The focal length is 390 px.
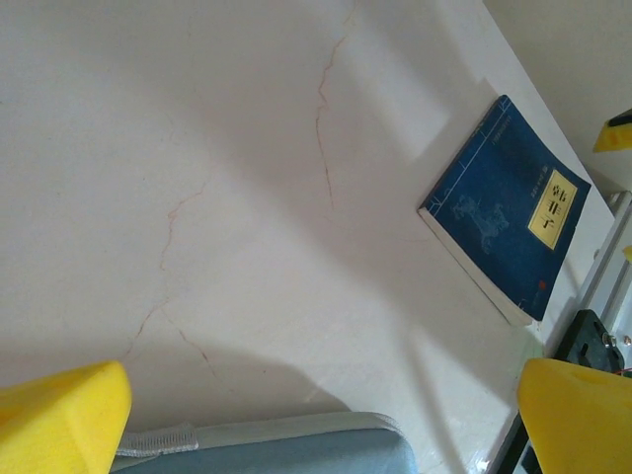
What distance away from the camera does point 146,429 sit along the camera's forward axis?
6.96 inches

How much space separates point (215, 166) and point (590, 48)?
45.2cm

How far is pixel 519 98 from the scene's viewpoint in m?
0.406

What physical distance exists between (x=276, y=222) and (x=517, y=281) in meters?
0.207

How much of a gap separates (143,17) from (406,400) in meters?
0.284

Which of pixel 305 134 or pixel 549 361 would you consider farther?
pixel 305 134

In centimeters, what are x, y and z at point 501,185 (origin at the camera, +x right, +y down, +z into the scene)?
(16.1, -4.5, 33.7)

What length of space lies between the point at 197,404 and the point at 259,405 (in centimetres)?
3.2

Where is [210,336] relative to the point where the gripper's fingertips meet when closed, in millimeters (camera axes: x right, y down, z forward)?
(-56, 17, 108)

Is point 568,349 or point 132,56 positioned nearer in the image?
point 132,56

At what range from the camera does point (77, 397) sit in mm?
76

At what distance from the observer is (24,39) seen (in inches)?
7.53

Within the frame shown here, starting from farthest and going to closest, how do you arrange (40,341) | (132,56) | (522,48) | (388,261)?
(522,48)
(388,261)
(132,56)
(40,341)

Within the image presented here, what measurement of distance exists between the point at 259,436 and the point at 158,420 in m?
0.049

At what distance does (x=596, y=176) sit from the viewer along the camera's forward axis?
1.628ft

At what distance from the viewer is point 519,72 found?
41.8 cm

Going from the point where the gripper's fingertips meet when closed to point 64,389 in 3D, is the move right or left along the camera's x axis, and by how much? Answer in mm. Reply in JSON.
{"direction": "left", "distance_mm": 52}

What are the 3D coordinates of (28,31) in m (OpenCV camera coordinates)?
(-0.145, -0.103, 0.193)

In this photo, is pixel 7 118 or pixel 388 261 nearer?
pixel 7 118

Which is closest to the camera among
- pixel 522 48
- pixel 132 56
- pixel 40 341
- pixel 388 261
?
pixel 40 341

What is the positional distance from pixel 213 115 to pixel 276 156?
4.5cm

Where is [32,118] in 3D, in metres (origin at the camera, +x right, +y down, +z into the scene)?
(-0.137, -0.057, 0.185)

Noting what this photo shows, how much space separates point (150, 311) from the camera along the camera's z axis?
7.48 inches

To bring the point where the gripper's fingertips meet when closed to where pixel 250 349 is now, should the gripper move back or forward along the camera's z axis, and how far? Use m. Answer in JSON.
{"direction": "forward", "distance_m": 0.116}

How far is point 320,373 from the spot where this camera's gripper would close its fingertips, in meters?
0.139

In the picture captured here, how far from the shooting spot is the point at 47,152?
0.185m

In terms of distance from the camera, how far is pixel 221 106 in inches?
9.26
